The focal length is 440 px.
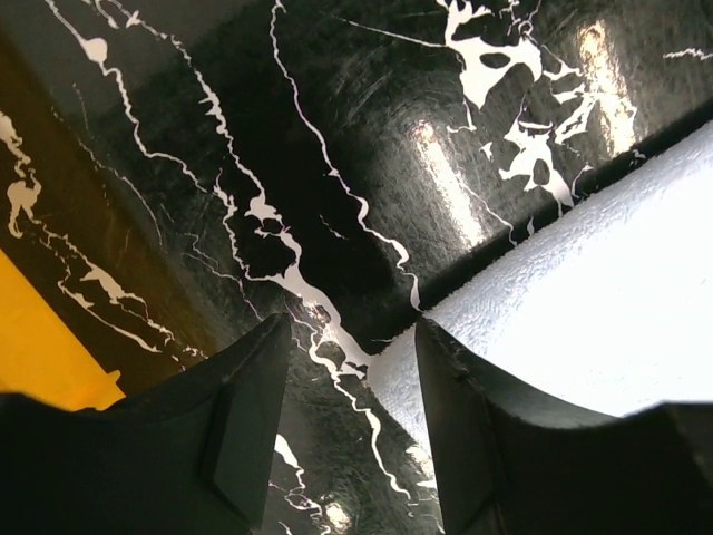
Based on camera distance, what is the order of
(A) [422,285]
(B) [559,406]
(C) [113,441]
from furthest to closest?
1. (A) [422,285]
2. (B) [559,406]
3. (C) [113,441]

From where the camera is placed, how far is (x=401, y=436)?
0.199 m

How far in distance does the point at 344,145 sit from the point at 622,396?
16.2cm

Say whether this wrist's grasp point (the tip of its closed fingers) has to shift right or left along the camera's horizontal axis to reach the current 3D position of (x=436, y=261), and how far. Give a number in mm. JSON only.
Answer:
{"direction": "right", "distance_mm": 32}

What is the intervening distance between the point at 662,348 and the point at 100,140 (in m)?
0.232

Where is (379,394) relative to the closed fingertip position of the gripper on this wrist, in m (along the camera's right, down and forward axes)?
(0.010, 0.028, 0.018)

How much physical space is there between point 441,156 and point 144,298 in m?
0.122

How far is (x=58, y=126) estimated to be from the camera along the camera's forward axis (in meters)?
0.140

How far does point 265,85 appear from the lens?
0.140 metres

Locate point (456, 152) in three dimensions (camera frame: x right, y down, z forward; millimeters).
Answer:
(35, -42, 153)

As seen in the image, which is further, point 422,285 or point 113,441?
point 422,285

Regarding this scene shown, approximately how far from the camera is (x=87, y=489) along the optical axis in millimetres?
45

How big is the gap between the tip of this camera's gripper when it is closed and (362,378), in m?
0.045

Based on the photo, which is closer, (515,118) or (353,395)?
(515,118)

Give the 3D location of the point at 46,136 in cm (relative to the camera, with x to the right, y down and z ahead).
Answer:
(-10.2, -4.4, 14.1)

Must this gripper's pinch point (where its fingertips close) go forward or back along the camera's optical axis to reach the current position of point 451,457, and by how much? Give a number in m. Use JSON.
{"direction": "back", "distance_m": 0.056}

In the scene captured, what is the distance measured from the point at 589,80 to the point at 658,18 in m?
0.027

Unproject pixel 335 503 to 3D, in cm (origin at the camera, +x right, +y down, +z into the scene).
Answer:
(-1.1, 11.4, 21.2)

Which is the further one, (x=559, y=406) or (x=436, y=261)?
(x=436, y=261)

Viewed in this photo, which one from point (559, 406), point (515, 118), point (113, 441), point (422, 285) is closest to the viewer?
point (113, 441)

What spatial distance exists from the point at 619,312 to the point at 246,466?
15.2cm

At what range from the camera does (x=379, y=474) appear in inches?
8.13

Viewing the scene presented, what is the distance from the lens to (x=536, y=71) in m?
0.145

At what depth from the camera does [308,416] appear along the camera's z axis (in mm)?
191

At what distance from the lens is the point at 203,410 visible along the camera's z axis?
0.068 m

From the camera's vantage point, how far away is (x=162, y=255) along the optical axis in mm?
159

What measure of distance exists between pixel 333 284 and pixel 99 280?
0.087 meters
